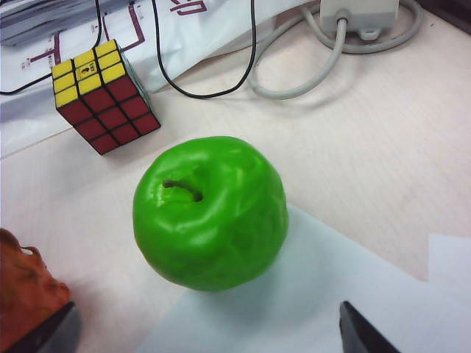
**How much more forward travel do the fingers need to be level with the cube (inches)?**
7.1

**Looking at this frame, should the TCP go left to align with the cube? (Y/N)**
Y.

